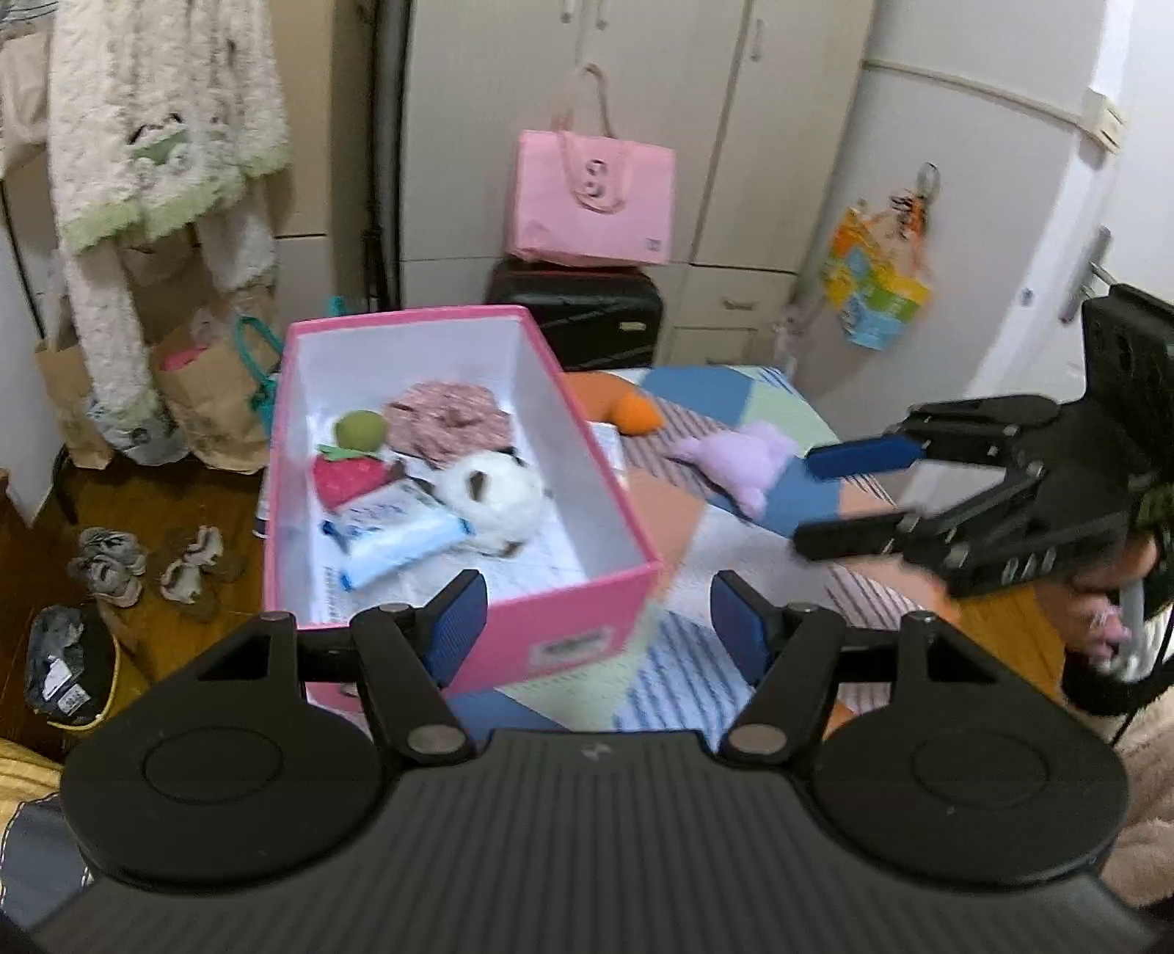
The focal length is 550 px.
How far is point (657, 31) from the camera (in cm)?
85.6
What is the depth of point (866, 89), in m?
1.008
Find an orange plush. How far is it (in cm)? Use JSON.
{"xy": [609, 398], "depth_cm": 56.6}
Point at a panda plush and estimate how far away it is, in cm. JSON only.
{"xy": [495, 492], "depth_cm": 35.5}
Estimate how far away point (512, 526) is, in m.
0.364
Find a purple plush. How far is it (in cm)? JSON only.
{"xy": [748, 459], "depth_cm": 47.3}
